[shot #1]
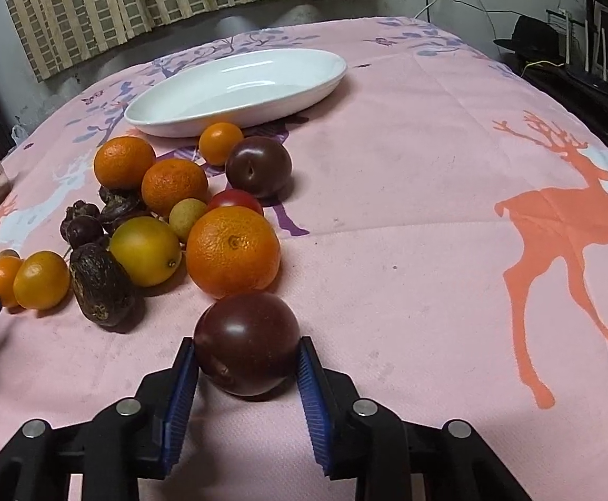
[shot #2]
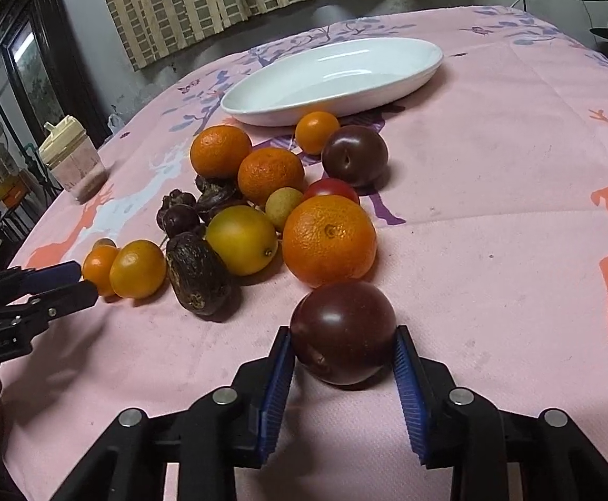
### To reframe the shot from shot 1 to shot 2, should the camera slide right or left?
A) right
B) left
B) left

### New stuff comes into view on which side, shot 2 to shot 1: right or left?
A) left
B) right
B) right

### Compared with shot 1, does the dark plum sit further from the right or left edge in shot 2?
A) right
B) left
B) left

